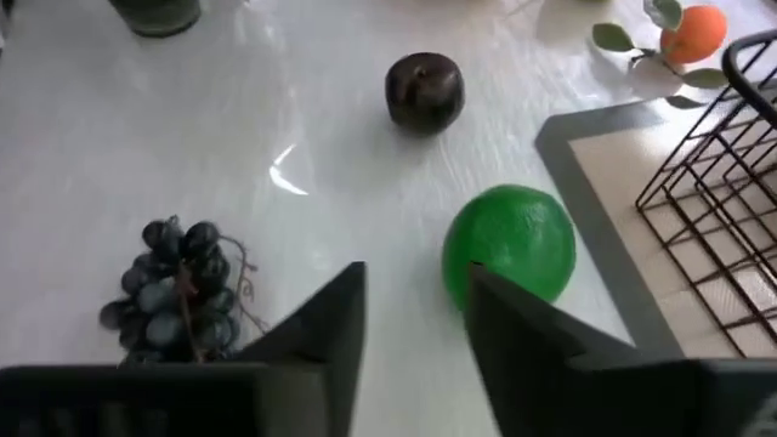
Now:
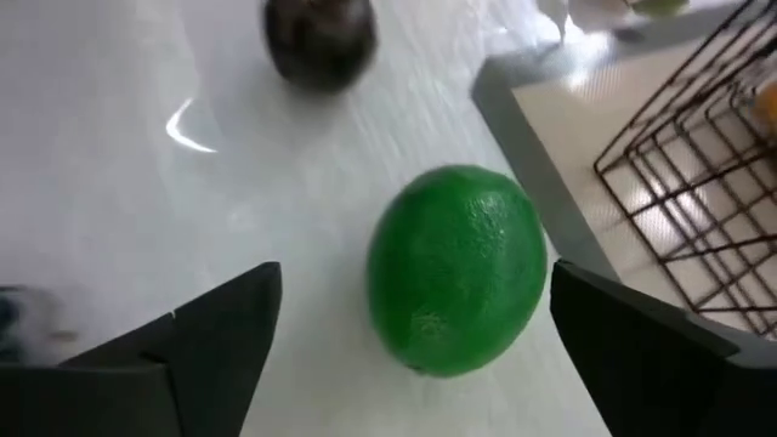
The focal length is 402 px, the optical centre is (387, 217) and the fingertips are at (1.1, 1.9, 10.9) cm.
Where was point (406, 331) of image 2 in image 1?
[466, 288]
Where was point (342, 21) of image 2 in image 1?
[440, 87]
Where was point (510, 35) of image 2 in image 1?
[572, 101]
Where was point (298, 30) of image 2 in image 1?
[410, 92]
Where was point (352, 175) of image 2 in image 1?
[437, 193]
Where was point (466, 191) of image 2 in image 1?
[514, 199]
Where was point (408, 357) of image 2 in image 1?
[467, 307]
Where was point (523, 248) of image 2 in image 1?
[554, 235]
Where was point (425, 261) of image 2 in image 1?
[483, 240]
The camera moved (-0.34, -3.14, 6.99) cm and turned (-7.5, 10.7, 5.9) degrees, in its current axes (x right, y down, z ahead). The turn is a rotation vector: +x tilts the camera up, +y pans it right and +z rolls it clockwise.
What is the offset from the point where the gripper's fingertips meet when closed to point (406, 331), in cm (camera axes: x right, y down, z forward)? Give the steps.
In image 1: (466, 288)
Lens distortion: small
Without the rotation = (466, 288) rotated by (7.5, -10.7, -5.9) degrees = (393, 229)
Disparity in y = 229 - 331 = -102 px
Pixels from centre = 229 - 217 = 12 px
Depth = (focal length × move down - pixels from centre × move ahead) / disparity = (402 × (-3.14) - 12 × 6.99) / (-102) = (-1262.28 - 83.88) / (-102) = -1346.16 / (-102) = 13.2 cm
Right of the camera = (x - centre x) × depth / focal length = (406 - 387) × 13.2 / 402 = 0.6 cm
Down from the camera = (y - centre y) × depth / focal length = (331 - 217) × 13.2 / 402 = 3.7 cm
Offset = (right, down, depth) - fingertips = (0.6, 3.7, 13.2) - (1.1, 1.9, 10.9) = (-0.5, 1.8, 2.3) cm
Would the fingertips close on that exact spot? no
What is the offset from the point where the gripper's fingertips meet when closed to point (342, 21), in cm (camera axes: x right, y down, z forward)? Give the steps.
In image 1: (440, 87)
Lens distortion: small
Without the rotation = (440, 87) rotated by (7.5, -10.7, -5.9) degrees = (348, 25)
Disparity in x = 348 - 342 = 6 px, too small to triangulate
Depth ≈ 17.8 cm
Right of the camera = (x - centre x) × depth / focal length = (342 - 387) × 17.8 / 402 = -2.0 cm
Down from the camera = (y - centre y) × depth / focal length = (21 - 217) × 17.8 / 402 = -8.7 cm
Offset = (right, down, depth) - fingertips = (-2.0, -8.7, 17.8) - (1.1, 1.9, 10.9) = (-3.1, -10.6, 6.9) cm
Would the fingertips close on that exact spot? no
